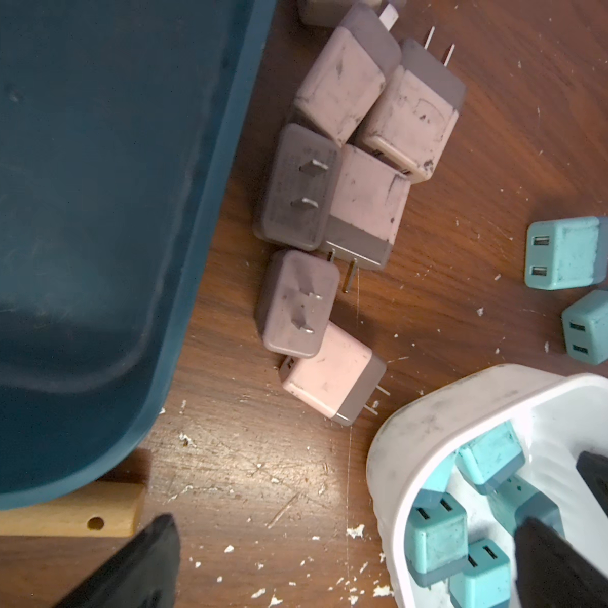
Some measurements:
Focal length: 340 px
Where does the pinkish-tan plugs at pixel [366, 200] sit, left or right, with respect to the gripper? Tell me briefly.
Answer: Confirmed: right.
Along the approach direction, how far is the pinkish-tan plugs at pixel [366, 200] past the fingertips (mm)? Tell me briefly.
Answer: Close to 106 millimetres.
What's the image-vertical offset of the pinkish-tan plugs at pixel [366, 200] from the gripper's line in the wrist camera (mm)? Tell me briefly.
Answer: Move 61 millimetres up.
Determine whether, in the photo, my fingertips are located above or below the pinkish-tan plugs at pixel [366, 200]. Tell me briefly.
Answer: In the photo, the fingertips are below the pinkish-tan plugs at pixel [366, 200].
